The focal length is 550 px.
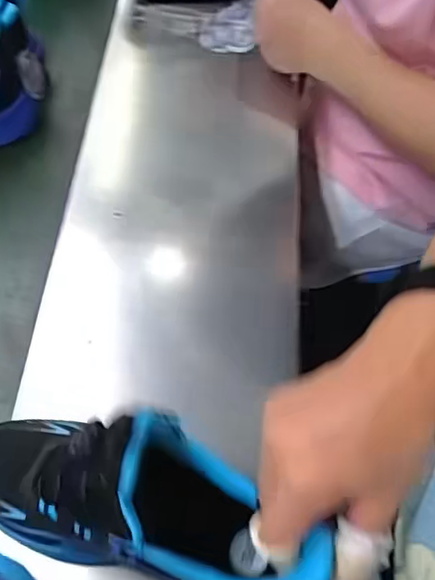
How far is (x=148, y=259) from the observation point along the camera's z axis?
530 mm

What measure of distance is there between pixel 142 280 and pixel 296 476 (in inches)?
11.75

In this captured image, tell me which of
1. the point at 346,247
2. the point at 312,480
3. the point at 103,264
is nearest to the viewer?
the point at 312,480

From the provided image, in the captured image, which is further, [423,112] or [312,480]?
[423,112]

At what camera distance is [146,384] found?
0.46 m

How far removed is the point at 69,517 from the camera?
313 millimetres

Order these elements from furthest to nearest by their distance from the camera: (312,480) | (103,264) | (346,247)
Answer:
(346,247), (103,264), (312,480)

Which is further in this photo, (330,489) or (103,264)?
(103,264)

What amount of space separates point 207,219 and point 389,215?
223 millimetres

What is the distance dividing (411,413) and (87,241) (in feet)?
1.38

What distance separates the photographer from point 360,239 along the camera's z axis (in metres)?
0.69

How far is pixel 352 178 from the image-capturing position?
2.184ft

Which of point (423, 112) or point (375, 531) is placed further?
point (423, 112)

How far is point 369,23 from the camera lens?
0.58 meters

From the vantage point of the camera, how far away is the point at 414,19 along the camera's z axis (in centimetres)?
55.5

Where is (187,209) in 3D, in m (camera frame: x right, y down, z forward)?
(-0.033, -0.081, 0.598)

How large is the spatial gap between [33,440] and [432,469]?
26.2 centimetres

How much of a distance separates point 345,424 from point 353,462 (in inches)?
0.69

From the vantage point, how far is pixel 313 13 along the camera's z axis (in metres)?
0.62

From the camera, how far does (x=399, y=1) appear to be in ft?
1.85

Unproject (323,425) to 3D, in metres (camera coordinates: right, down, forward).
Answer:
(0.049, 0.065, 0.254)

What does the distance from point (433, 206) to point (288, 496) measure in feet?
1.60

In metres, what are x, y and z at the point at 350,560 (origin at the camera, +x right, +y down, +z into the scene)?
(0.066, 0.135, 0.261)
